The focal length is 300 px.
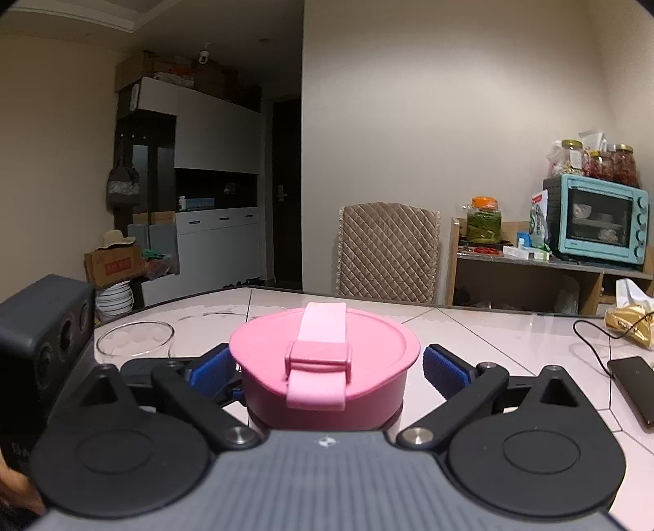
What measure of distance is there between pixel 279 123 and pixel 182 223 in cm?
158.3

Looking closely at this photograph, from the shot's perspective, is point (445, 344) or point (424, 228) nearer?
point (445, 344)

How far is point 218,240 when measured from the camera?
8.348 ft

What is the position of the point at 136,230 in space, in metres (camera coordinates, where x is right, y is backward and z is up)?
(-1.610, -2.154, 0.372)

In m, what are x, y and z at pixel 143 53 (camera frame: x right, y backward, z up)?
(-1.334, -1.428, 1.596)

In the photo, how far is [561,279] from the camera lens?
3.170ft

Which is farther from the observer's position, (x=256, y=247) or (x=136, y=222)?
(x=256, y=247)

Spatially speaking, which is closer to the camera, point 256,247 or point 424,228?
point 424,228

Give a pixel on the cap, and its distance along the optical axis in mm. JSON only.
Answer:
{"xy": [325, 364], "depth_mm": 98}

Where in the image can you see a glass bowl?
(135,339)

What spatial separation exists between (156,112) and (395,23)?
1702mm

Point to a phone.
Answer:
[632,380]

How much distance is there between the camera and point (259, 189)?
308.1 centimetres

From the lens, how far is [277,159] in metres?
3.060

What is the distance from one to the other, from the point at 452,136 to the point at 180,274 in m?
2.046

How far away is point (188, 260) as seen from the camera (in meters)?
2.222

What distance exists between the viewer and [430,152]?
1.197 m

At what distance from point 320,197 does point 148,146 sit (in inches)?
65.83

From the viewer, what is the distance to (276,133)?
9.796 ft

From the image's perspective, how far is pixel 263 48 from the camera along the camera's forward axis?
1.983m
